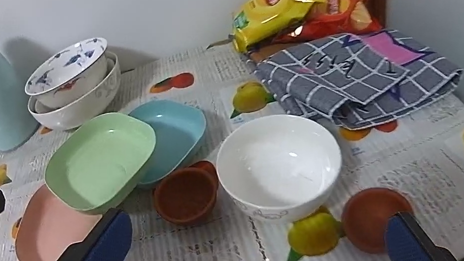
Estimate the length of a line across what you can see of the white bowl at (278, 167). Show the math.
Actual span ≈ 12.0 cm
Edge pixels: (235, 201), (326, 129)
Apparent span = √((326 - 235)² + (201 - 129)²) = 116 px
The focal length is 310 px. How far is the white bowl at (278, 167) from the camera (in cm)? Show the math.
Depth = focal length · actual span / apparent span = 310 · 12.0 / 116 = 32.1 cm
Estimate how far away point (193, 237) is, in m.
0.309
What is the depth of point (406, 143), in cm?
35.6
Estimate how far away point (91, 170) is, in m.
0.351
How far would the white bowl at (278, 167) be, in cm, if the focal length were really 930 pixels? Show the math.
Depth = focal length · actual span / apparent span = 930 · 12.0 / 116 = 96.2 cm
